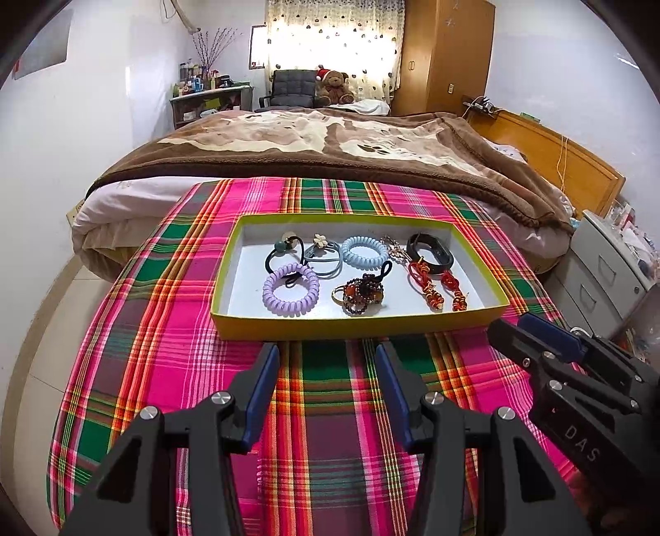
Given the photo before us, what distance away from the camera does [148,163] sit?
512 millimetres

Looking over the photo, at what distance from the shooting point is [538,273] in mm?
745

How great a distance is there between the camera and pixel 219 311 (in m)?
0.197

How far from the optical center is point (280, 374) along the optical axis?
0.608 feet

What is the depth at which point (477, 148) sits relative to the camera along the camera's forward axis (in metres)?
1.045

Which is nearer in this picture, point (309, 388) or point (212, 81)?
point (309, 388)

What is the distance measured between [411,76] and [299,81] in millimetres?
1056

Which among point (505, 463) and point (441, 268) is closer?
point (505, 463)

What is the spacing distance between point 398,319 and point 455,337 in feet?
0.253

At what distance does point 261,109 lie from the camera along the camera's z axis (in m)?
1.778

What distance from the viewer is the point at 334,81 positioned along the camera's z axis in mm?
1882

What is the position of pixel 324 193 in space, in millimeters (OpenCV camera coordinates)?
(-2, -151, 405)

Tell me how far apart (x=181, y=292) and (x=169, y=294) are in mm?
14

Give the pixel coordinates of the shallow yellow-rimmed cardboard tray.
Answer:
(481, 266)

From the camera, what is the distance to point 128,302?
0.212m

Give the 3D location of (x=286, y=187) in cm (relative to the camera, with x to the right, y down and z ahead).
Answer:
(-6.7, -16.6, 41.0)

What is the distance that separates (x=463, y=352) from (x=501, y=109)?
2.004m

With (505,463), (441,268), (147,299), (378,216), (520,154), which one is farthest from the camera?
(520,154)
